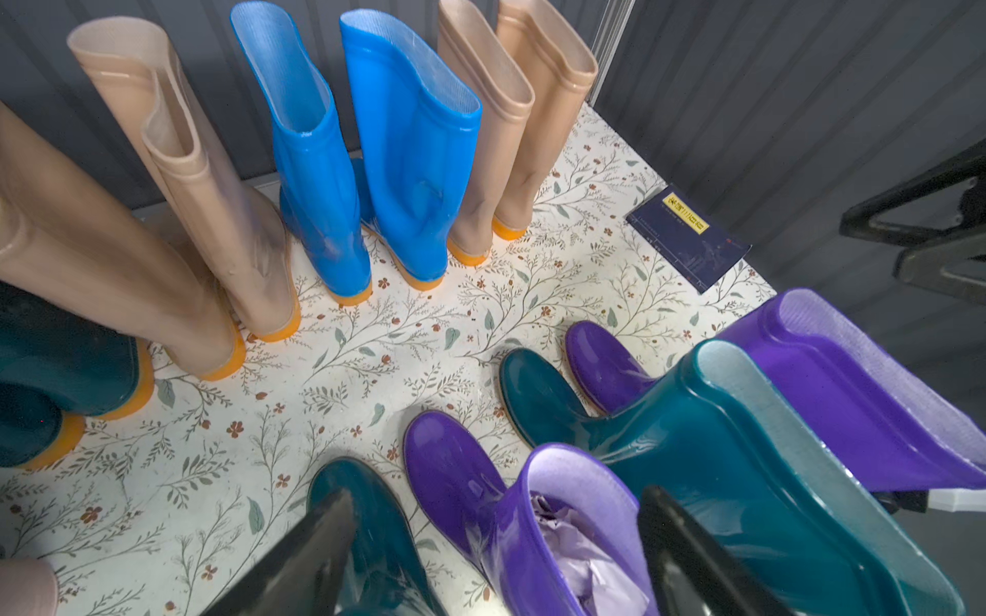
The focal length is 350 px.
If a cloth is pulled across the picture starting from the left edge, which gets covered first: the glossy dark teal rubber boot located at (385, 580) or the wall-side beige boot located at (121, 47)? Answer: the wall-side beige boot
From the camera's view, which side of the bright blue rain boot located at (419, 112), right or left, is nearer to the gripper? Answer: right
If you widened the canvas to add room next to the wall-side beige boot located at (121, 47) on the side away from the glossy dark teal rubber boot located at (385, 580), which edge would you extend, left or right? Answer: left
